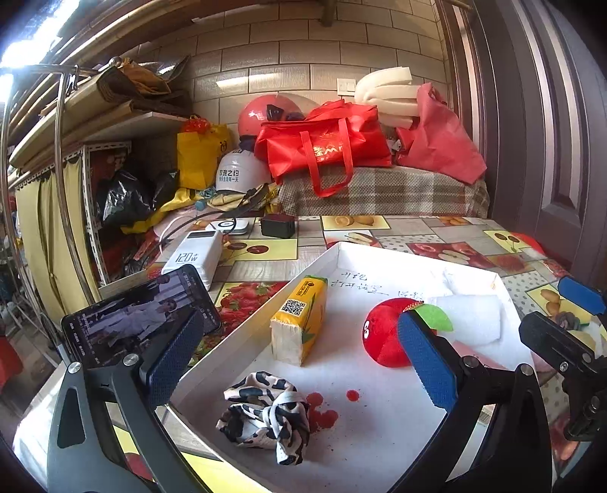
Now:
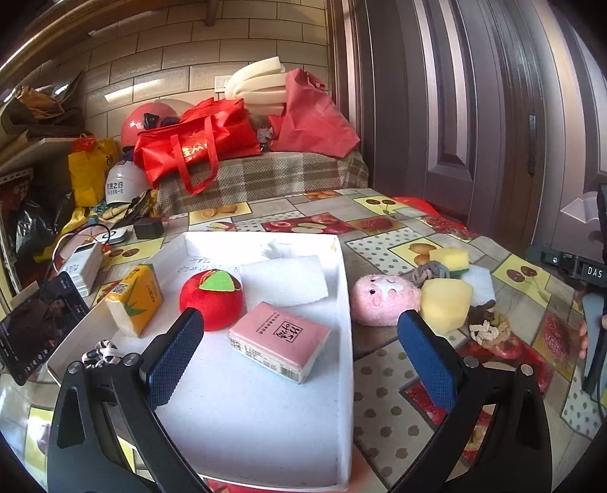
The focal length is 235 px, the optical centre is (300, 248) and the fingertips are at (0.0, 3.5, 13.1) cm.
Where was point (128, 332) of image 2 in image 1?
[288, 358]
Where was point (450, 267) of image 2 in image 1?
[581, 320]
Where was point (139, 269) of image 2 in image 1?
[312, 283]
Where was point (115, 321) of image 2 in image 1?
[273, 344]
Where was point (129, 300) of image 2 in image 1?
[307, 324]
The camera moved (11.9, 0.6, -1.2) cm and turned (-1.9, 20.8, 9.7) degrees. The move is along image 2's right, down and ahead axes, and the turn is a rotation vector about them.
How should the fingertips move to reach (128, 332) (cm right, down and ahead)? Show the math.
Same point in image 1: (288, 358)
Lens distortion: too large to triangulate
Depth: about 18.4 cm
Right of the camera: about -18.0 cm
Down from the camera: about 8.7 cm
From the fingertips = (right, down, depth) - fingertips = (-18.0, 8.7, 18.4) - (0.0, 3.5, 13.1) = (-18.0, 5.2, 5.3) cm
Would closing now pinch that exact spot? no
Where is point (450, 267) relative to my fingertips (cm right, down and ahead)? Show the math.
Same point in image 1: (581, 320)
Lens distortion: too large to triangulate
Depth: about 25.7 cm
Right of the camera: about 19.4 cm
Down from the camera: about 2.4 cm
From the fingertips = (right, down, depth) - fingertips = (19.4, 2.4, 25.7) - (0.0, 3.5, 13.1) = (19.4, -1.1, 12.6) cm
Would closing now pinch that exact spot? no
